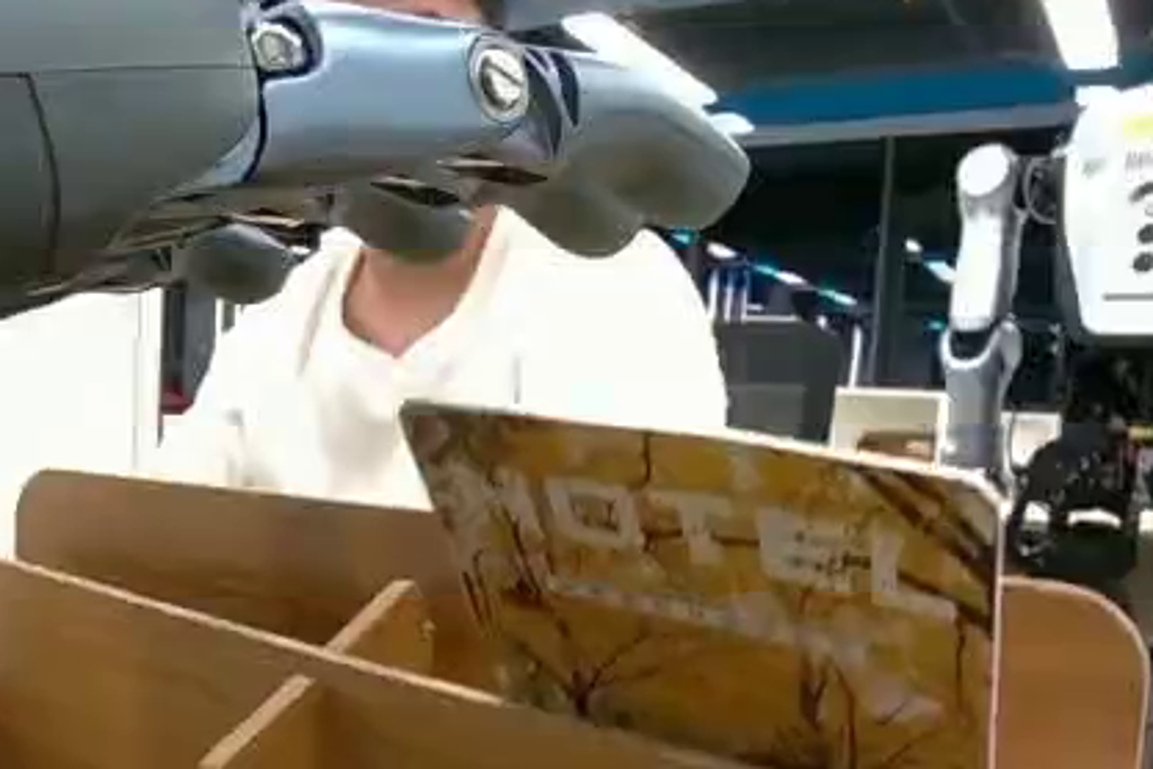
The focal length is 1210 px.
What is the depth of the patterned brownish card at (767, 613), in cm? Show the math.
Real size ≈ 5.3 cm
Endpoints: (464, 565), (996, 650)
Size in the image = √((996 − 464)² + (650 − 565)²) = 539 px
Depth = focal length × real size ÷ size in the image = 1210 × 5.3 ÷ 539 = 11.9 cm
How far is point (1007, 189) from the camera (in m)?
1.913
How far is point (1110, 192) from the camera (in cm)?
170.9
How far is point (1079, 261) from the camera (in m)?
1.739
